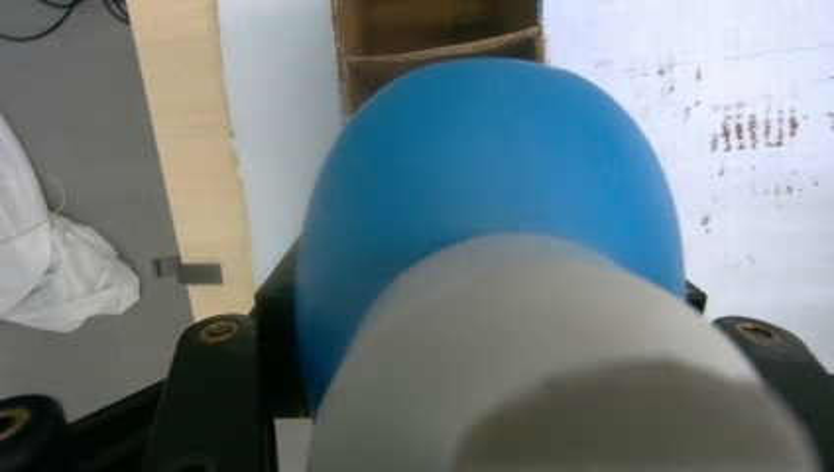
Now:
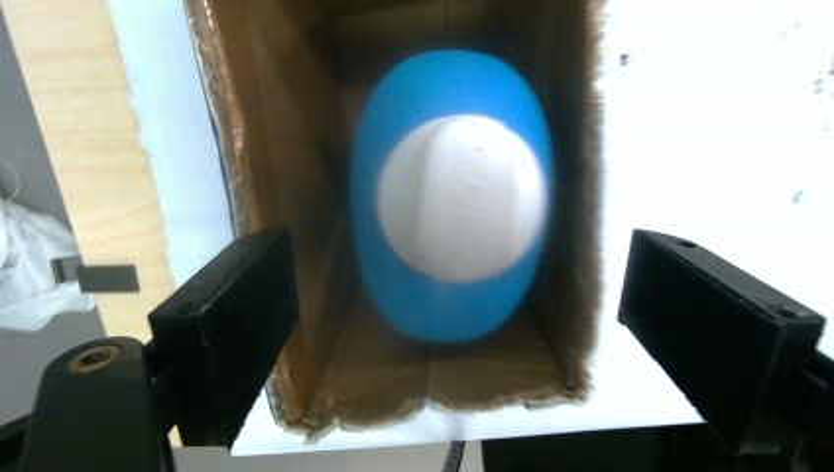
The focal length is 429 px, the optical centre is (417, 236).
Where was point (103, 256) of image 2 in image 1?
[196, 256]
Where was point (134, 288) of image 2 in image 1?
[219, 281]
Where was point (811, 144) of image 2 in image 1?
[712, 185]
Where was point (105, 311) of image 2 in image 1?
[194, 299]
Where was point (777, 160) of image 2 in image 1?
[690, 195]
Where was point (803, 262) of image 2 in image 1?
[712, 268]
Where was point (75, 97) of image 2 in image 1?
[189, 140]
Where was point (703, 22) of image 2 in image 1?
[635, 101]
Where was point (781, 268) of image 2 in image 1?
[697, 272]
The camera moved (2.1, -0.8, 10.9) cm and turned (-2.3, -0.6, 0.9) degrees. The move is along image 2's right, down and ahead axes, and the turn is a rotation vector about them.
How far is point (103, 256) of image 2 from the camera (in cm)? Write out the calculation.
Match in image 1: (196, 256)
Lens distortion: small
With the camera's turn undone = (196, 256) rotated by (2.3, 0.6, -0.9) degrees = (202, 242)
Shift in x = 202 − 103 = 99 px
Pixels from centre = 202 − 417 = -215 px
Depth = (focal length × move right − pixels from centre × move ahead) ÷ shift = (429 × 2.1 − (-215) × 10.9) ÷ 99 = (900.9 − (-2343.5)) ÷ 99 = 3244.4 ÷ 99 = 32.8 cm
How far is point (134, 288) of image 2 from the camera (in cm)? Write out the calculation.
Match in image 1: (219, 281)
Lens distortion: small
With the camera's turn undone = (219, 281) rotated by (2.3, 0.6, -0.9) degrees = (226, 267)
Shift in x = 226 − 134 = 92 px
Pixels from centre = 226 − 417 = -191 px
Depth = (focal length × move right − pixels from centre × move ahead) ÷ shift = (429 × 2.1 − (-191) × 10.9) ÷ 92 = (900.9 − (-2081.9)) ÷ 92 = 2982.8 ÷ 92 = 32.4 cm
